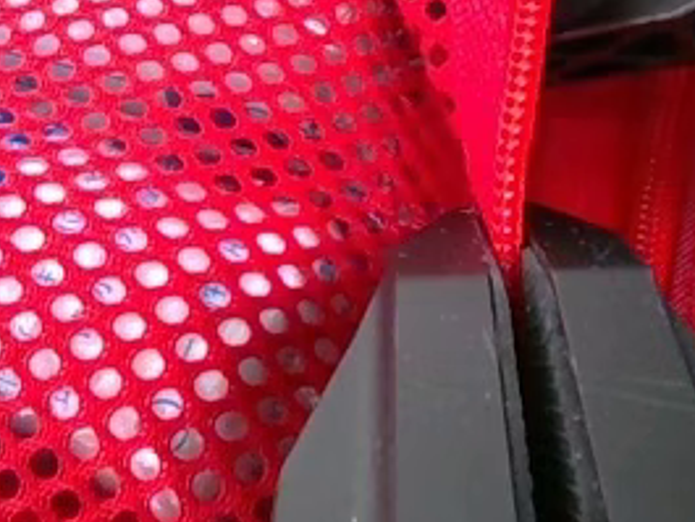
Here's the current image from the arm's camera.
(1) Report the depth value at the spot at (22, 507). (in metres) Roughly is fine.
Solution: The spot at (22, 507) sits about 0.09 metres away.
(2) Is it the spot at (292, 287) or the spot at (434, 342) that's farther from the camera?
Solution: The spot at (292, 287), it's more distant.
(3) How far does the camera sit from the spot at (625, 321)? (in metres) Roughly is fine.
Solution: About 0.07 metres.
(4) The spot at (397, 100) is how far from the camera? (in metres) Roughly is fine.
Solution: Maybe 0.11 metres.
